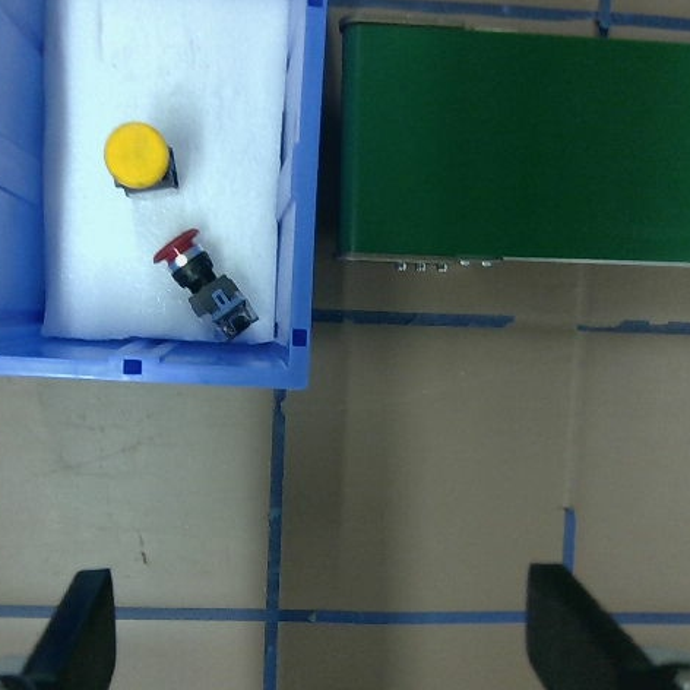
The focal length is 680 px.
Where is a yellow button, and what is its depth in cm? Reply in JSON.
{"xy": [136, 155], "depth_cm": 40.8}
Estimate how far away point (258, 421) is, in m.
0.532
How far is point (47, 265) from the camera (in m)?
0.486
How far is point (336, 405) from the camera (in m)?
0.534
